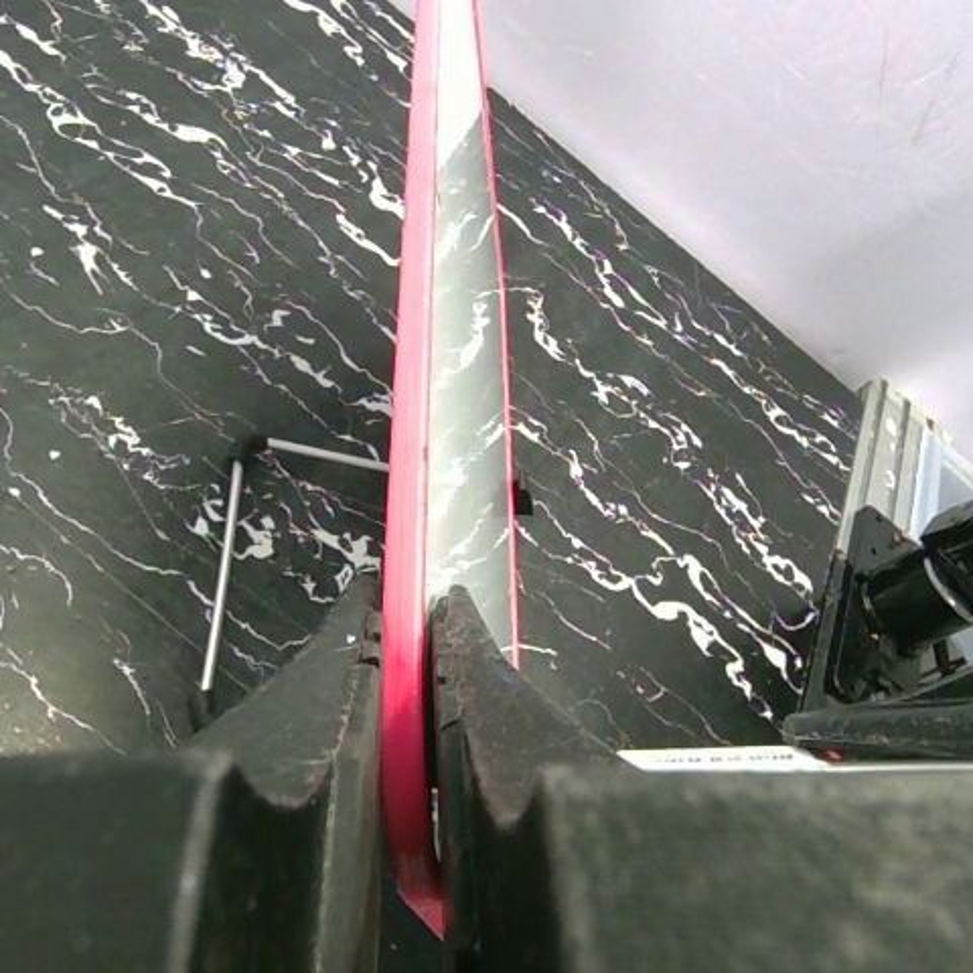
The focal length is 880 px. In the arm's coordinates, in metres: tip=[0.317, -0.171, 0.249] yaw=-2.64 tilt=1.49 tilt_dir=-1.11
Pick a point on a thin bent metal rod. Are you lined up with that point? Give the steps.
Thin bent metal rod: pixel (223, 568)
Going straight down, the gripper lands at: (408, 599)
Offset right in the image ≈ 0.021 m (measured in the arm's xy plane; from this camera angle, the point appears left of the landing spot)
Offset up in the image ≈ 0.132 m
Image right, in the arm's axes = (cos(yaw), sin(yaw)) = (cos(-2.64), sin(-2.64)) = (-0.877, -0.481)
Image up, in the arm's axes = (-sin(yaw), cos(yaw)) = (0.481, -0.877)
Move = offset right × image right + offset up × image up = 0.021 × (-0.877, -0.481) + 0.132 × (0.481, -0.877) = (0.045, -0.126) m
Goal = tip + move = (0.317, -0.171) + (0.045, -0.126) = (0.362, -0.297) m
Distance to move = √(0.045² + (-0.126)²) = 0.134 m
Lined up (within 0.02 m)? 0.134 ≥ 0.02, so no
